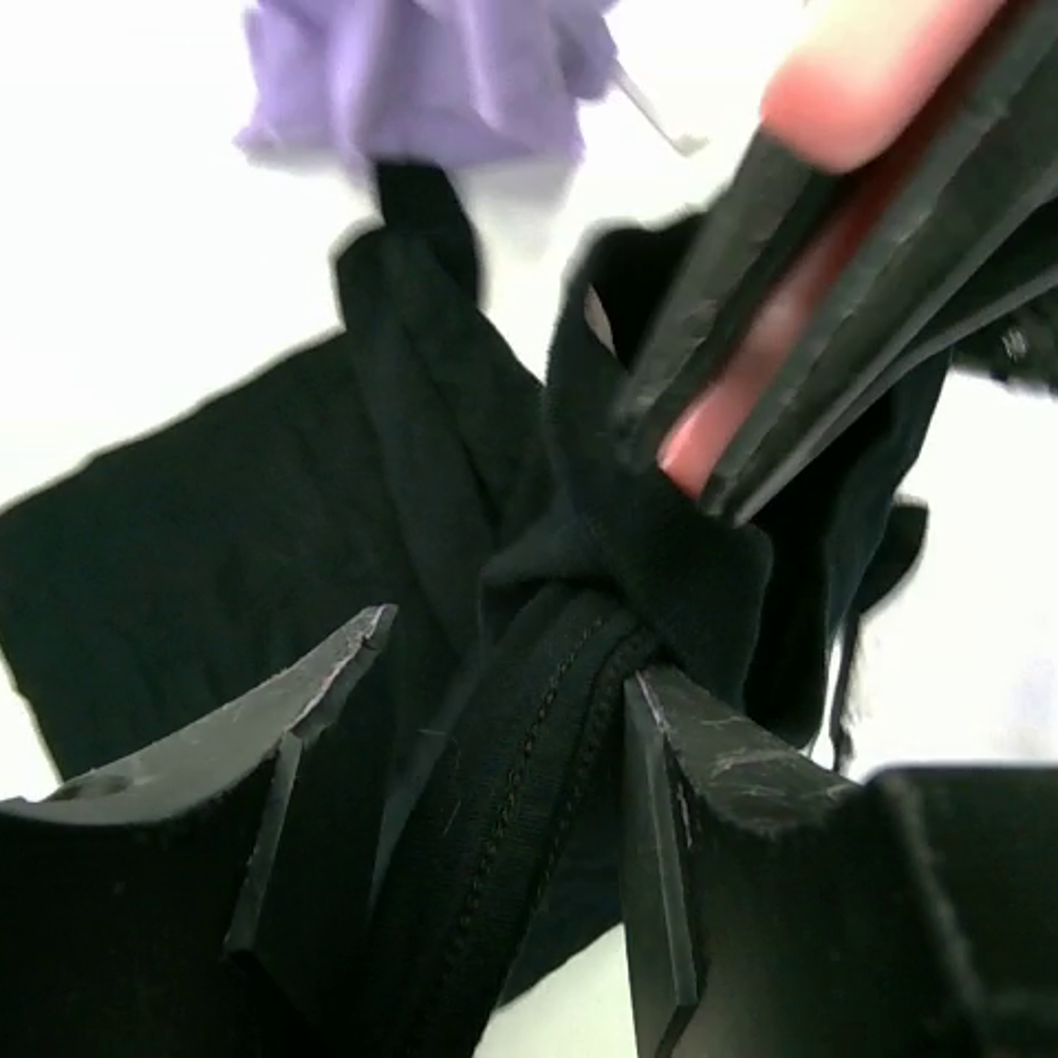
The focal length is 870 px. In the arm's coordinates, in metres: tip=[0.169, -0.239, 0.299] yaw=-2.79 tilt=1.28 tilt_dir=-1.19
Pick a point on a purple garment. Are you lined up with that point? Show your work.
Purple garment: pixel (444, 82)
Spot straight below the gripper: (577, 799)
Error right in the picture ≈ -0.062 m
Error up in the picture ≈ 0.365 m
Picture right, in the arm's axes = (cos(yaw), sin(yaw)) = (cos(-2.79), sin(-2.79)) = (-0.939, -0.344)
Picture up, in the arm's axes = (-sin(yaw), cos(yaw)) = (0.344, -0.939)
Move = error right * picture right + error up * picture up = -0.062 * (-0.939, -0.344) + 0.365 * (0.344, -0.939) = (0.184, -0.321) m
Target = tip + move = (0.169, -0.239) + (0.184, -0.321) = (0.353, -0.560) m
Distance to move = sqrt(0.184^2 + (-0.321)^2) = 0.370 m
Lined up (within 0.02 m)? 0.370 >= 0.02, so no
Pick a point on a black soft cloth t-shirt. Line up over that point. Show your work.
Black soft cloth t-shirt: pixel (400, 468)
Spot straight below the gripper: (577, 799)
Error right in the picture ≈ -0.092 m
Error up in the picture ≈ 0.171 m
Picture right, in the arm's axes = (cos(yaw), sin(yaw)) = (cos(-2.79), sin(-2.79)) = (-0.939, -0.344)
Picture up, in the arm's axes = (-sin(yaw), cos(yaw)) = (0.344, -0.939)
Move = error right * picture right + error up * picture up = -0.092 * (-0.939, -0.344) + 0.171 * (0.344, -0.939) = (0.145, -0.129) m
Target = tip + move = (0.169, -0.239) + (0.145, -0.129) = (0.314, -0.368) m
Distance to move = sqrt(0.145^2 + (-0.129)^2) = 0.194 m
Lined up to begin with (within 0.02 m)? 0.194 >= 0.02, so no
